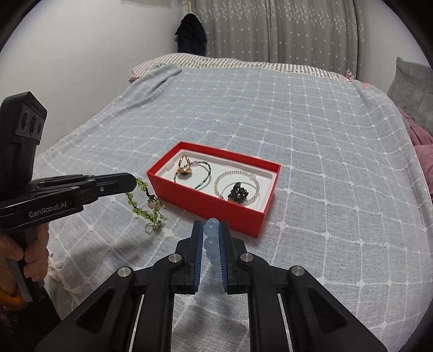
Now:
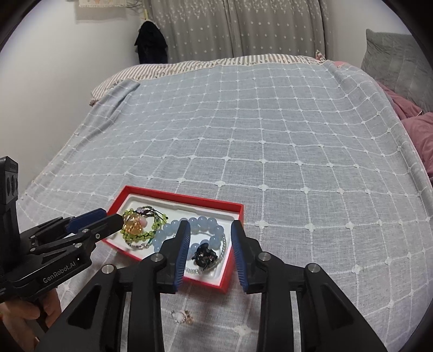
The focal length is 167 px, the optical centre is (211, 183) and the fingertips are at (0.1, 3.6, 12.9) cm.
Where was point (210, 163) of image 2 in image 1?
[248, 143]
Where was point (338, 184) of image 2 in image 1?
[349, 178]
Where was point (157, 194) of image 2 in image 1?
[210, 151]
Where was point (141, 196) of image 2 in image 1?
[193, 152]
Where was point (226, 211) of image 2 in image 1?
[267, 170]
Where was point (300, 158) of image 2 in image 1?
[321, 153]
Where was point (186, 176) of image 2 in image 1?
[228, 148]
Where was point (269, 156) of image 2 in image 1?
[296, 147]
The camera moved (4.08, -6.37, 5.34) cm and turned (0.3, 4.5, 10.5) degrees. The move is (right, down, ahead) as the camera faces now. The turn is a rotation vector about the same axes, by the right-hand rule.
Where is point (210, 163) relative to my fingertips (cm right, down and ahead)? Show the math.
Match in image 1: (248, 143)
Lens distortion: too large to triangulate
Depth by eye ≈ 32.6 cm
Right of the camera = (x − centre x) × depth / focal length = (210 − 211) × 32.6 / 167 = -0.2 cm
Down from the camera = (y − centre y) × depth / focal length = (163 − 183) × 32.6 / 167 = -3.9 cm
Offset = (right, down, depth) − fingertips = (-0.2, -3.9, 32.6) − (0.1, 3.6, 12.9) = (-0.3, -7.5, 19.7) cm
Would closing now pinch that exact spot? no
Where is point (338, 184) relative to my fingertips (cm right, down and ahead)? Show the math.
Match in image 1: (349, 178)
Lens distortion: too large to triangulate
Depth by eye ≈ 23.9 cm
Right of the camera ≈ 23.0 cm
Down from the camera ≈ 0.1 cm
Offset = (right, down, depth) − fingertips = (23.0, 0.1, 23.9) − (0.1, 3.6, 12.9) = (22.9, -3.5, 11.0) cm
Would closing now pinch that exact spot? no
